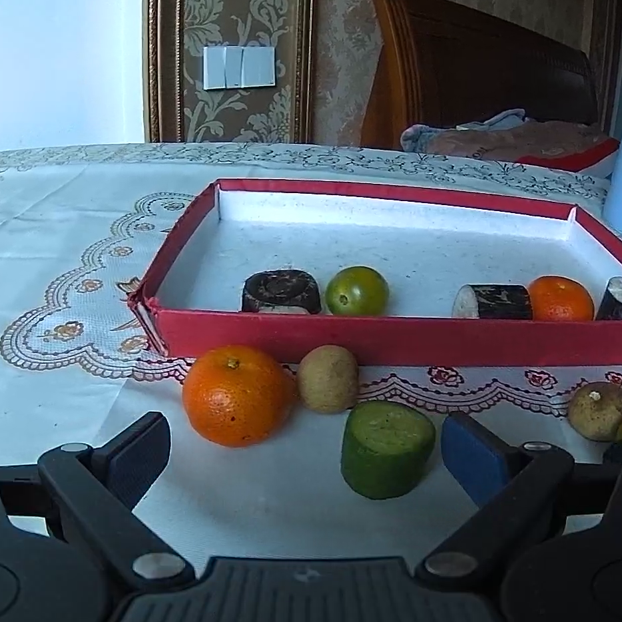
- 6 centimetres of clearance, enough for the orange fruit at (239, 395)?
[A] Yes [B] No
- [A]
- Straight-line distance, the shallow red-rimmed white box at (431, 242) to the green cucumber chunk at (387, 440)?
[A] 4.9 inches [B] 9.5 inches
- [B]
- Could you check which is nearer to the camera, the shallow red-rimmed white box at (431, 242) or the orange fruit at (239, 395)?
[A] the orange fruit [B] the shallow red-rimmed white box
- [A]
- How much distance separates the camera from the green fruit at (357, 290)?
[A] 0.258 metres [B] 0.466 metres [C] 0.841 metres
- [A]
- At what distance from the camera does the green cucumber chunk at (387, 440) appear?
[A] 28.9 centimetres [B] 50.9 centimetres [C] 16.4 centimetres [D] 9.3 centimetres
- [C]
